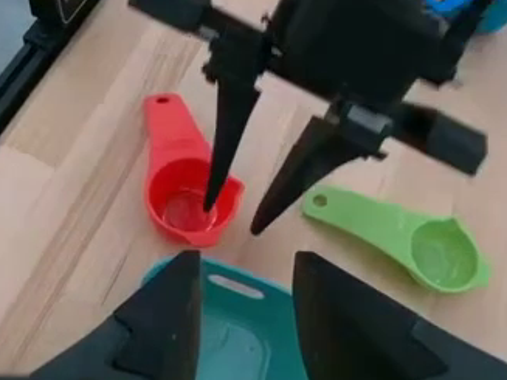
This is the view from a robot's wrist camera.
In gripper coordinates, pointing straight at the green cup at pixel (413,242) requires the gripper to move down.
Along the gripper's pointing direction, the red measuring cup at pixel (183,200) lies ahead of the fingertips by 24.1 cm.
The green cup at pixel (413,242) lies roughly 29.2 cm from the fingertips.
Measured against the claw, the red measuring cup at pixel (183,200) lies left.
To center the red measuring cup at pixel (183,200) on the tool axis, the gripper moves 2.3 cm left and 8.6 cm down.
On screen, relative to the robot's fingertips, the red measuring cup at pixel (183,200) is higher.
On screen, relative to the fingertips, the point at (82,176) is higher.
